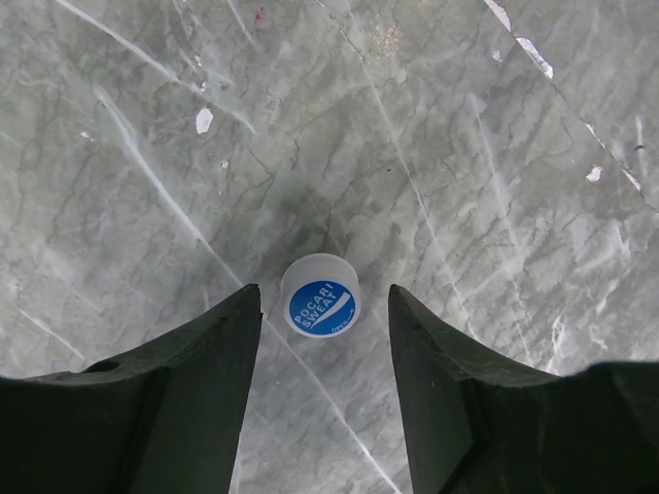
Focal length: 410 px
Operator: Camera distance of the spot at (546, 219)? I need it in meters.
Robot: The depth is 0.158m.
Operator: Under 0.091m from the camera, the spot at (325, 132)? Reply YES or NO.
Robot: NO
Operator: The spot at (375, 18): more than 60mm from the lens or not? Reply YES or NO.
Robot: YES
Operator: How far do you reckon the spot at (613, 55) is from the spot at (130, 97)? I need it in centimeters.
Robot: ~15.7cm
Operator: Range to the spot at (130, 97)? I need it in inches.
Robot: About 4.9in from the camera.
